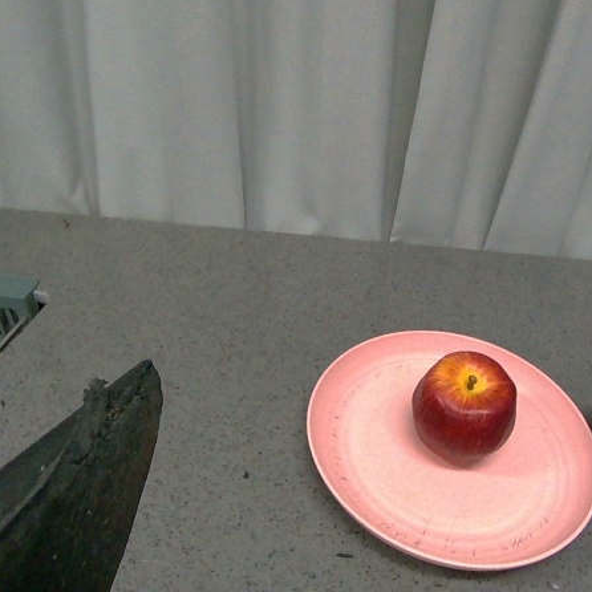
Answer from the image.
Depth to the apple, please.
38.8 cm

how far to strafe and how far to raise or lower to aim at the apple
right by 9.2 cm, then down by 20.0 cm

